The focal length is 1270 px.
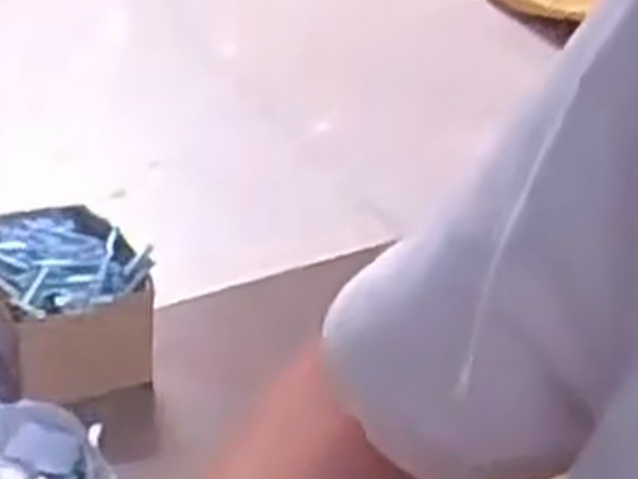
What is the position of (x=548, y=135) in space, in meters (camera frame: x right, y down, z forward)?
(0.054, -0.025, 0.311)

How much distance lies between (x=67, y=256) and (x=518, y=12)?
2.866ft

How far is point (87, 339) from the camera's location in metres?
1.177

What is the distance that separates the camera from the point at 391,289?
0.375 meters

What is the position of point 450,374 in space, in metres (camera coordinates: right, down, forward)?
(0.035, 0.037, 0.349)

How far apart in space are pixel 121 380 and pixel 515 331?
93.8cm

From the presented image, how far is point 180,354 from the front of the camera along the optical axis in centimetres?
129.0

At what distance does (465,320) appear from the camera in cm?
34.2

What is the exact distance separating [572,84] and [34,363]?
36.74 inches

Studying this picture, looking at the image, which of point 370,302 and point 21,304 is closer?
point 370,302

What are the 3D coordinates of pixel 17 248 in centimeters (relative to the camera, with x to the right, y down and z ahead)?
(-28.8, 0.9, 119.2)

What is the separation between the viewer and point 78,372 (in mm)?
1196

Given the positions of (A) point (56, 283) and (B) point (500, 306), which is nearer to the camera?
(B) point (500, 306)

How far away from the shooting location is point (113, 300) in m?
1.173

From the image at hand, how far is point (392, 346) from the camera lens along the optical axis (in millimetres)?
370

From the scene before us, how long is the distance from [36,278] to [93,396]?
0.447ft

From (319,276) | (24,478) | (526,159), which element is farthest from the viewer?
(319,276)

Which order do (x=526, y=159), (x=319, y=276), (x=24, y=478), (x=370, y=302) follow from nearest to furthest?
(x=526, y=159), (x=370, y=302), (x=24, y=478), (x=319, y=276)

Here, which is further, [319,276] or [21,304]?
[319,276]

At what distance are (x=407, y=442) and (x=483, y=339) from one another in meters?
0.047

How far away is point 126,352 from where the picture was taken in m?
1.205

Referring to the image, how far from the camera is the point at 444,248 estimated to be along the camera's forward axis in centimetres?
35.1

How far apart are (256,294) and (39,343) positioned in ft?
0.852
